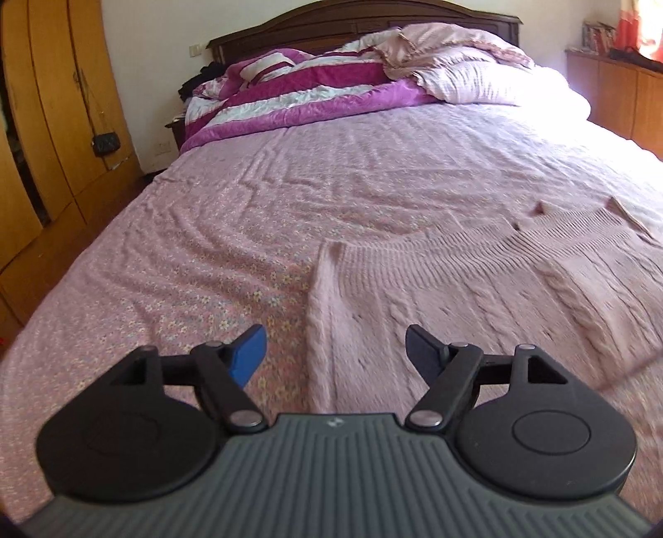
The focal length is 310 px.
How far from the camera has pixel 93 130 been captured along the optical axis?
1.57 meters

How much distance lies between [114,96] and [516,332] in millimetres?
2775

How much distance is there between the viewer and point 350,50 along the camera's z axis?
5.057ft

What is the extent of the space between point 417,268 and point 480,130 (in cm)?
66.6

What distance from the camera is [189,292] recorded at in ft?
1.11

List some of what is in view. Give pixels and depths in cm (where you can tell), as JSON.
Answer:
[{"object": "wooden wardrobe", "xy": [49, 123]}, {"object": "flowered pink bedsheet", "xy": [206, 264], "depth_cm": 39.7}, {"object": "pale pink cable-knit sweater", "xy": [476, 298]}]

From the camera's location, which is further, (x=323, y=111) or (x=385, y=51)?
(x=385, y=51)

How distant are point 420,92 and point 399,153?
0.61 meters

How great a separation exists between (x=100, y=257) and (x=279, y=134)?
0.76 m

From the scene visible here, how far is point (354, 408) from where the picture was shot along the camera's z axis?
0.595 feet

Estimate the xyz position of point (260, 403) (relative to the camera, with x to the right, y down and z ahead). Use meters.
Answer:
(-0.059, 0.116, 0.214)

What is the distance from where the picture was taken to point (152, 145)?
209.3 centimetres

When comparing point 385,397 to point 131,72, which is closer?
point 385,397

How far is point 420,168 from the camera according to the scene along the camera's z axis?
537 millimetres

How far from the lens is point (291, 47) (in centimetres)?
168.2

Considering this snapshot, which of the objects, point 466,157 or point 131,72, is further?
point 131,72

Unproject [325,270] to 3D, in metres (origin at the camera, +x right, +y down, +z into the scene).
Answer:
(-0.011, 0.017, 0.307)

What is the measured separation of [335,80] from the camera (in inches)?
54.77
